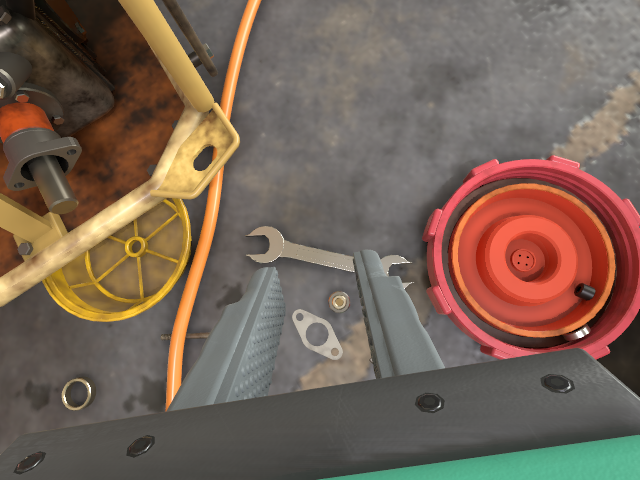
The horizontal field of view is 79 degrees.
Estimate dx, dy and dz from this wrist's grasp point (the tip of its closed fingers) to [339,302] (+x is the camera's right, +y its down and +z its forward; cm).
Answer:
(1.9, 3.9, 18.1)

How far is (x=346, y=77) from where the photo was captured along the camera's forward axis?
1.362 ft

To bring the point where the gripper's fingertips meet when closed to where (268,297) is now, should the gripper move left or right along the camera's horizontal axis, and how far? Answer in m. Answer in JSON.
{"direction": "left", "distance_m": 0.020}

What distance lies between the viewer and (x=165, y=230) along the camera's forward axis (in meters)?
0.403

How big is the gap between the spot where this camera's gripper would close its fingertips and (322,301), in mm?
195

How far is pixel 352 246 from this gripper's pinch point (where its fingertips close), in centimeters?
20.1

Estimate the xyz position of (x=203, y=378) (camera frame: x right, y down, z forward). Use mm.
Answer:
(-31, 37, 102)

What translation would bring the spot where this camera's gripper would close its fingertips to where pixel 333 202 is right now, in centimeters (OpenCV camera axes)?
(1.4, -5.8, 20.7)

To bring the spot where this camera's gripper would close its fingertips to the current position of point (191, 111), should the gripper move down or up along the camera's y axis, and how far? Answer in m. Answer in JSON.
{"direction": "up", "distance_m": 0.133}

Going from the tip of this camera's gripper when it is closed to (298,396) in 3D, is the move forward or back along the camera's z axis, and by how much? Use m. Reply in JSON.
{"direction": "back", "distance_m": 0.113}

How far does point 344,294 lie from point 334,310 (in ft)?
0.058

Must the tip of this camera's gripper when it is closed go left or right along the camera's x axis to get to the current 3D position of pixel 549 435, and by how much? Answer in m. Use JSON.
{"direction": "right", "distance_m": 0.033}

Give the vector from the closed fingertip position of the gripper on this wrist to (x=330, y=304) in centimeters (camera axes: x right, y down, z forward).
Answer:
(1.1, 4.1, 17.9)

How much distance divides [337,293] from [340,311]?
0.017 m

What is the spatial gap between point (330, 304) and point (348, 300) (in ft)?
0.057

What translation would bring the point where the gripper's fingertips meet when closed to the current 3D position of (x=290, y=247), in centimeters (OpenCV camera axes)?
(-2.9, -1.3, 19.7)

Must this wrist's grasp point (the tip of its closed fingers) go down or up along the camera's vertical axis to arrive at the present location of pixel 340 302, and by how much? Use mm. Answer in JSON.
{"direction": "down", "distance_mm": 39}

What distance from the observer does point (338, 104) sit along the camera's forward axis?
1.347ft

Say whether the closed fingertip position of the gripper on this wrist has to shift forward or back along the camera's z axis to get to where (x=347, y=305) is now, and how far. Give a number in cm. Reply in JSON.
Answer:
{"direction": "forward", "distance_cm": 17.7}

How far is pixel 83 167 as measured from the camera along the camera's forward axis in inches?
14.22
